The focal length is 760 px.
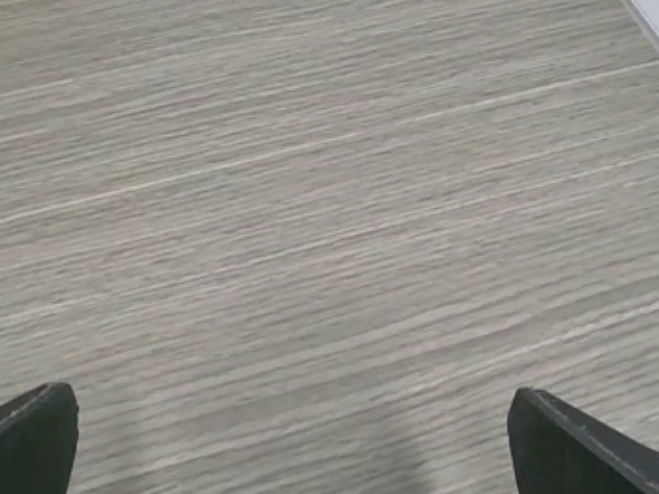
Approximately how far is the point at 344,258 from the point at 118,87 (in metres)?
0.102

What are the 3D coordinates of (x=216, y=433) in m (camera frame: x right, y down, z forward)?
(-0.030, 0.049, 0.193)

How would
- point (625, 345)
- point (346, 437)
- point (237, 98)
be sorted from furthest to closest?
point (237, 98) → point (625, 345) → point (346, 437)

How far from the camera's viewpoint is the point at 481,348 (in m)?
0.212

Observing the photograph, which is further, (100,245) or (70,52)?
(70,52)

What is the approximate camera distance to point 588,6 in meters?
0.300

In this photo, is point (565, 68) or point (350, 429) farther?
point (565, 68)

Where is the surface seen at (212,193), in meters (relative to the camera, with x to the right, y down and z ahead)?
(-0.037, -0.017, 0.237)

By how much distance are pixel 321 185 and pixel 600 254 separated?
88 millimetres

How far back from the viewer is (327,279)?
0.728 ft

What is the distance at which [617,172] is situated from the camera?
253 millimetres

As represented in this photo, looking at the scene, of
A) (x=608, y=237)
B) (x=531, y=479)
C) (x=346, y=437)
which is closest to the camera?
(x=531, y=479)

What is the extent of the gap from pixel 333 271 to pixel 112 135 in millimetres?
88

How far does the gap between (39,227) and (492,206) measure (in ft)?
0.460

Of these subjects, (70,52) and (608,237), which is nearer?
(608,237)

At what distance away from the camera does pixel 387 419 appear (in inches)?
7.80

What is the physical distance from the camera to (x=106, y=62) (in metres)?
0.268

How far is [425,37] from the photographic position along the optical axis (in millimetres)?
284

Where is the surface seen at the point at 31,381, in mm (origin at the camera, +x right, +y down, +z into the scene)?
(-81, 36, 198)

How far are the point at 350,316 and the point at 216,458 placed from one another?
0.183ft

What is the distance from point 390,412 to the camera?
19.9 cm

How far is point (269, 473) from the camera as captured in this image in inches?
7.41

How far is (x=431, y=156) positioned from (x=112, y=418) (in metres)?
0.130
